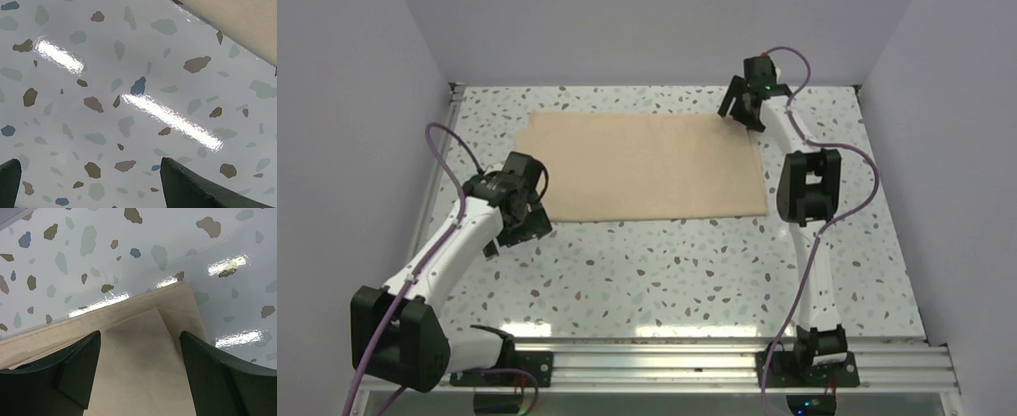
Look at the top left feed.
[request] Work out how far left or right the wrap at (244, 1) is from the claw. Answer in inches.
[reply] For the wrap at (244, 1): 4.6 inches to the right.
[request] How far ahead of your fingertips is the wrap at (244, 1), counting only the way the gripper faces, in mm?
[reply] 115 millimeters forward.
